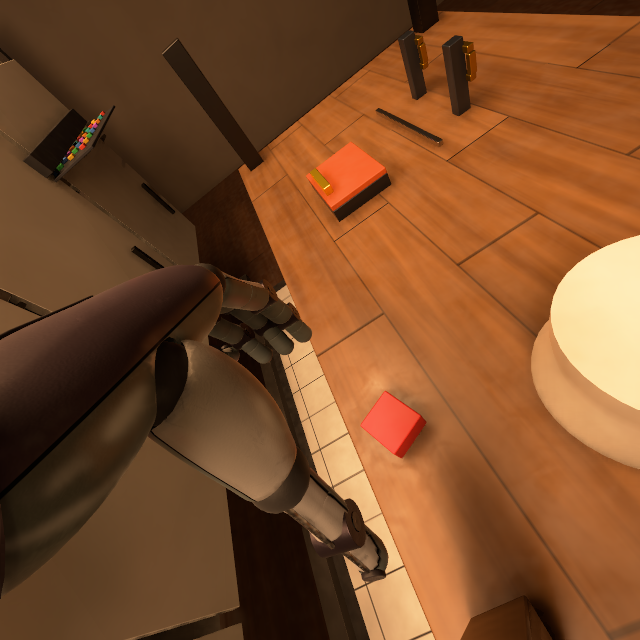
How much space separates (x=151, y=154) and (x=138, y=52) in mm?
763

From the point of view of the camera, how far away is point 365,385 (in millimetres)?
403

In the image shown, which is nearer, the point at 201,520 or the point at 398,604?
the point at 201,520

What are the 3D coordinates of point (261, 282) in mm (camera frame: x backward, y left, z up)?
(-178, 34, 22)

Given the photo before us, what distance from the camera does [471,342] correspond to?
14.38 inches

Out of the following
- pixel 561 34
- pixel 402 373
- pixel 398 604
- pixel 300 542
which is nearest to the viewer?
pixel 402 373

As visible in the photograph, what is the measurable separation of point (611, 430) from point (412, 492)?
0.589ft

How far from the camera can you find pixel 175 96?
2736 millimetres

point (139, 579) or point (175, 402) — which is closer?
point (175, 402)

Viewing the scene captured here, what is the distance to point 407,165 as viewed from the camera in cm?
58.7

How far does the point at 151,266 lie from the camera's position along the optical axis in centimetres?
111.3

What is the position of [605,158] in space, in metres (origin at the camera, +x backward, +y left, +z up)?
(-0.399, -0.371, 0.210)

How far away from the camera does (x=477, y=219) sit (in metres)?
0.448

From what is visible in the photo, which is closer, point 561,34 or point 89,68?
point 561,34

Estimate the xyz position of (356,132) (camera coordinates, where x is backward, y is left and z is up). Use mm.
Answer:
(-744, -88, 454)

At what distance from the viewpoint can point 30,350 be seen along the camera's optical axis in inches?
2.26

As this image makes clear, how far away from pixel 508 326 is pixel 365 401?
0.624ft

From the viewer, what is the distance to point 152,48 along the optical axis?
2.488 m

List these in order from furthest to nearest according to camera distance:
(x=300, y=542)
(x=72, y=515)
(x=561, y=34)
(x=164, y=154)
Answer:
(x=164, y=154), (x=300, y=542), (x=561, y=34), (x=72, y=515)

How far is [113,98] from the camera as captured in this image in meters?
2.614

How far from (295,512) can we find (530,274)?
1.292ft

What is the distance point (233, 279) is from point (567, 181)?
1.597 feet

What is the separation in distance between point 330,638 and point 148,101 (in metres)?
3.713
